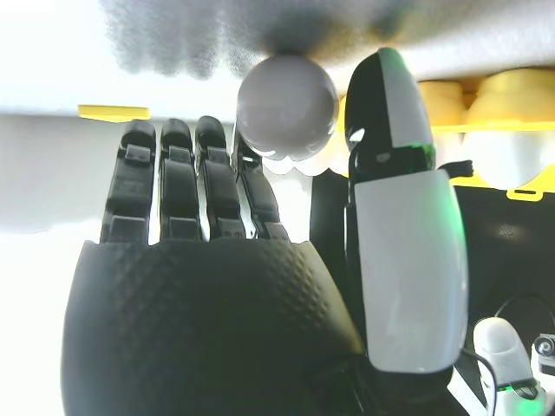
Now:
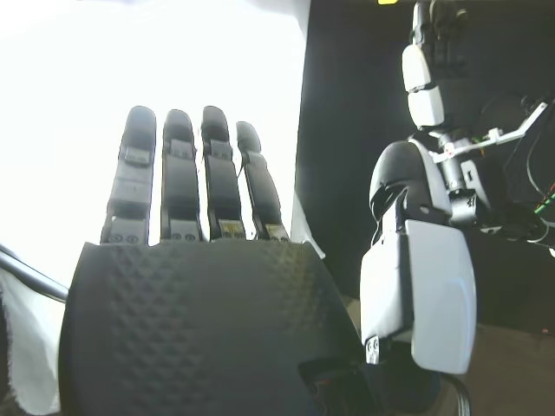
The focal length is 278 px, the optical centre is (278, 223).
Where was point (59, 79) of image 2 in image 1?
[28, 306]
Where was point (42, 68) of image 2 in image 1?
[9, 299]
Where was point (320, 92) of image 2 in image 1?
[332, 239]
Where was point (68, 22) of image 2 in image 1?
[39, 248]
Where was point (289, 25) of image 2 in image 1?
[292, 184]
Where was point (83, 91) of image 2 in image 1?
[55, 312]
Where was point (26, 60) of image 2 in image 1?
out of view
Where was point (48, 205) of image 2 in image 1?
out of view
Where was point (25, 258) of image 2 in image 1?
out of view
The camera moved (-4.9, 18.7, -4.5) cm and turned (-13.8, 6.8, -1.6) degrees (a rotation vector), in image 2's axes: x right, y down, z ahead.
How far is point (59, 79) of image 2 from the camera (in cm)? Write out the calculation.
Match in image 1: (28, 306)
Lens distortion: too large to triangulate
Estimated depth: about 31.0 cm
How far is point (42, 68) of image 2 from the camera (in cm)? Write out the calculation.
Match in image 1: (9, 299)
Lens distortion: too large to triangulate
Estimated depth: about 29.6 cm
